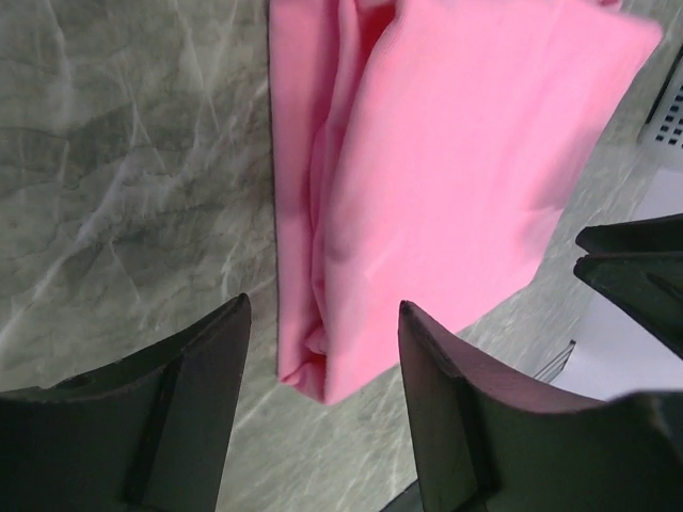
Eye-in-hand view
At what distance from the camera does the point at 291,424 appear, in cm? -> 26.7 cm.
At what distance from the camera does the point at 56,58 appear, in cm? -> 10.8 cm.
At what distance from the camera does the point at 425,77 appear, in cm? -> 14.6 cm.
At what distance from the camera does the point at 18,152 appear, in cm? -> 11.1 cm.
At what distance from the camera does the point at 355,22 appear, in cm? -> 13.1 cm.
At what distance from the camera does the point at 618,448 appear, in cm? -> 3.7 cm.
